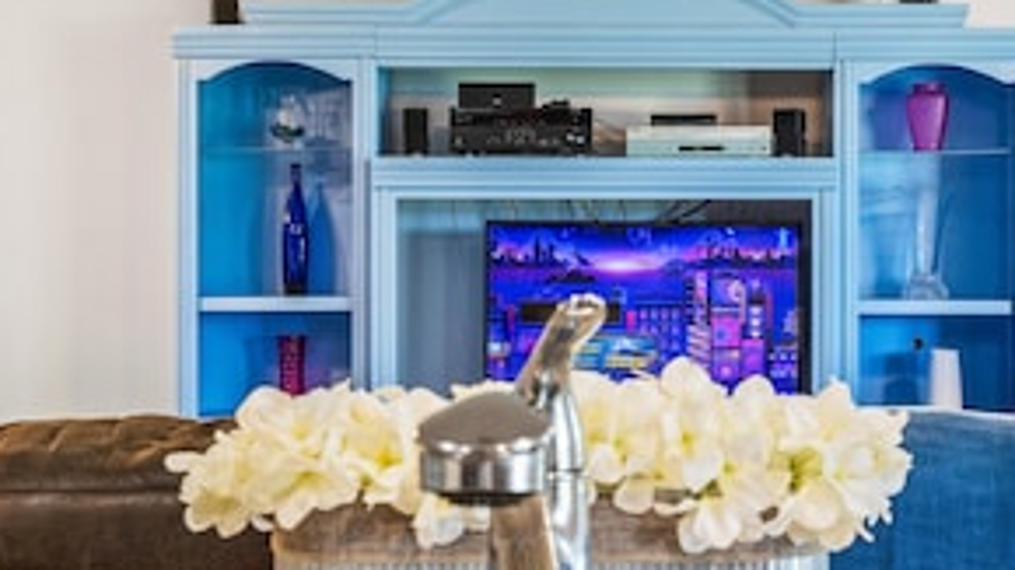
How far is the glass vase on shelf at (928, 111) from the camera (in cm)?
503.1
